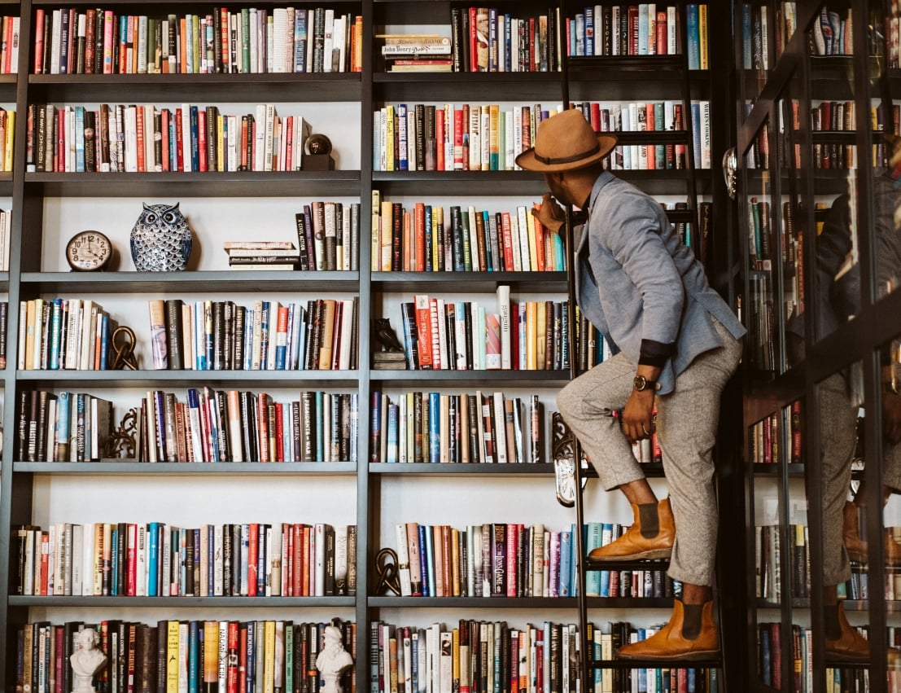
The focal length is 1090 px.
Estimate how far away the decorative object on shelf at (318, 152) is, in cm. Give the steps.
Endpoints: (318, 133), (318, 171)
True span ≈ 12.9 cm
Span in pixels = 171 - 133 = 38 px
Distance from the camera = focal length × true span / span in pixels = 1090 × 12.9 / 38 = 370.0 cm
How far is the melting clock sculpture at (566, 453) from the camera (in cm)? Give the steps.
Endpoints: (559, 413), (565, 507)
True span ≈ 30.7 cm
Span in pixels = √((565 - 559)² + (507 - 413)²) = 94 px
Distance from the camera = focal length × true span / span in pixels = 1090 × 30.7 / 94 = 356.0 cm
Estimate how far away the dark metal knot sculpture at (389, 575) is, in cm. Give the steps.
Endpoints: (387, 547), (387, 595)
True span ≈ 15.6 cm
Span in pixels = 595 - 547 = 48 px
Distance from the camera = focal length × true span / span in pixels = 1090 × 15.6 / 48 = 354.2 cm
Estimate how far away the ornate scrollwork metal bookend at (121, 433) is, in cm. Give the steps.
Endpoints: (131, 408), (130, 460)
True span ≈ 17.8 cm
Span in pixels = √((131 - 130)² + (460 - 408)²) = 52 px
Distance from the camera = focal length × true span / span in pixels = 1090 × 17.8 / 52 = 373.1 cm
